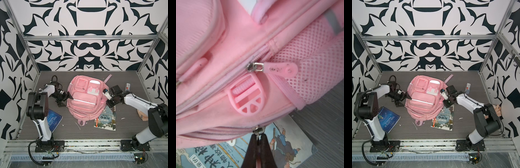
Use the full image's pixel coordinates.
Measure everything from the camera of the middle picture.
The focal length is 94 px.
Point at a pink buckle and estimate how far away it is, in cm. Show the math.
Pixel: (246, 98)
Edge pixels: (237, 79), (257, 112)
Size in the image = sqrt((257 - 237)^2 + (112 - 79)^2) = 39 px
Physical size ≈ 3.3 cm
Depth = focal length * physical size / size in the image = 94 * 3.3 / 39 = 8.0 cm
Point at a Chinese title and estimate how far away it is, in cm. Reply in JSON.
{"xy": [211, 159], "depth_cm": 15.4}
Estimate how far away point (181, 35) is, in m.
0.082
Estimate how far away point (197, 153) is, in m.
0.157
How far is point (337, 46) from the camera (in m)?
0.074
